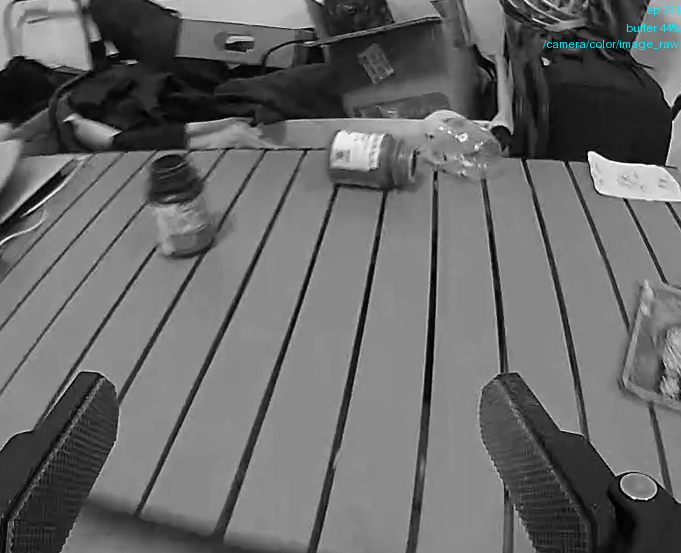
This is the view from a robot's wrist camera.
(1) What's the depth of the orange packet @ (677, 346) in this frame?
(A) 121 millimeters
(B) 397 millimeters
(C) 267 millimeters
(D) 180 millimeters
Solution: (B) 397 millimeters
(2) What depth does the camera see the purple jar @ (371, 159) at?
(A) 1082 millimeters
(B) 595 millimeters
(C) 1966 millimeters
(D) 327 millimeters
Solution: (B) 595 millimeters
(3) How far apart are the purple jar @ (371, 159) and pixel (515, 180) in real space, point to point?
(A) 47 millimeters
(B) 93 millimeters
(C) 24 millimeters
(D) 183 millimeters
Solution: (D) 183 millimeters
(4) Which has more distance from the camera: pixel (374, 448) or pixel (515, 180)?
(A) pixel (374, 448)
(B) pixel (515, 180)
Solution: (B) pixel (515, 180)
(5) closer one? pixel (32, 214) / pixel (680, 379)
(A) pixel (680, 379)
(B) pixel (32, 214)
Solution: (A) pixel (680, 379)
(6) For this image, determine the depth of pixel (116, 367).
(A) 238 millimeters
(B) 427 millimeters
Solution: (B) 427 millimeters
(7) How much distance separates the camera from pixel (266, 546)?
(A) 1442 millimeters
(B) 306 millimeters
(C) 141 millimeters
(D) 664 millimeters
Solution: (B) 306 millimeters
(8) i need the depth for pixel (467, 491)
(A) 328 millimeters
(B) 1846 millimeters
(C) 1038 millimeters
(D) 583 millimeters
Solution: (A) 328 millimeters
